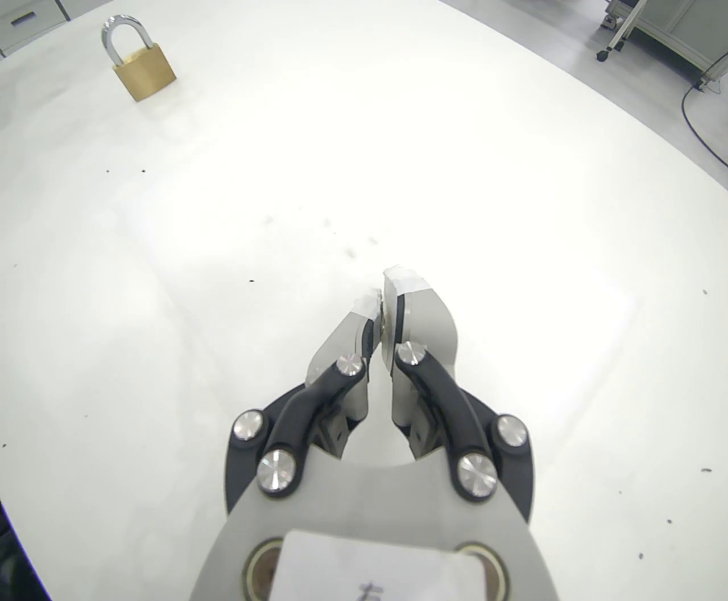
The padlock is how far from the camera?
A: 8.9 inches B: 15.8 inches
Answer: A
